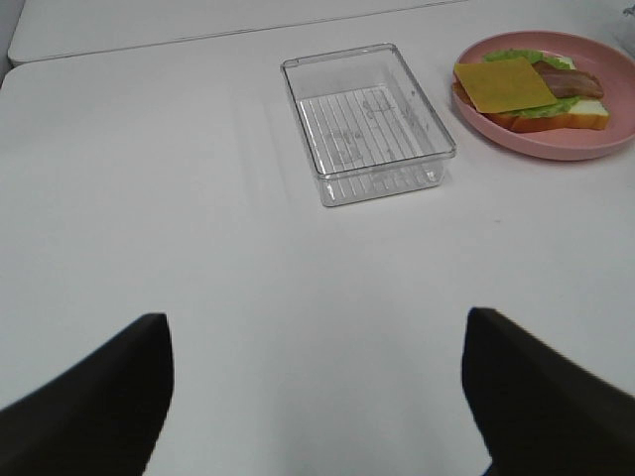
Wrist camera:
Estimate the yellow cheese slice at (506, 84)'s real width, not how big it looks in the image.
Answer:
8.5 cm
